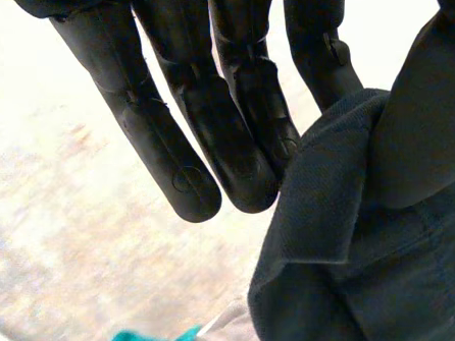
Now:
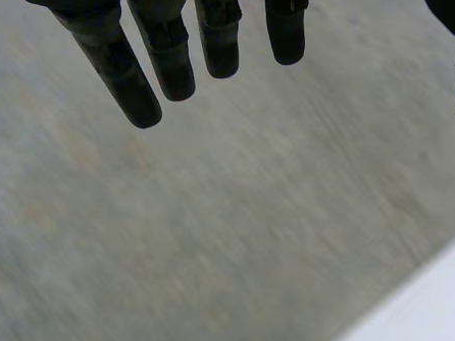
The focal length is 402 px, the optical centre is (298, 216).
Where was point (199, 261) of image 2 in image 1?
[144, 221]
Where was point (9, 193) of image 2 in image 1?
out of view
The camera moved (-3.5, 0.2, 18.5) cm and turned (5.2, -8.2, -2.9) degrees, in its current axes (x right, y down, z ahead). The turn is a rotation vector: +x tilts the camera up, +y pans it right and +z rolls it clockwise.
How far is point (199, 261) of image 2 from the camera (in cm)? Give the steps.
Match in image 1: (144, 221)
Lens distortion: small
Corrected for the turn = (144, 221) rotated by (-5.2, 8.2, 2.9) degrees = (205, 251)
Parallax in y = 251 - 261 = -10 px
Pixels from centre = 251 - 216 = 35 px
Depth = (focal length · move down - pixels from centre · move ahead) / parallax = (402 · 0.2 - 35 · 18.5) / (-10) = (80.4 - 647.5) / (-10) = -567.1 / (-10) = 56.7 cm
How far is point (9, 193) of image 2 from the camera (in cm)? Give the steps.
Match in image 1: out of view, so can't triangulate
Estimated depth ≈ 49.8 cm
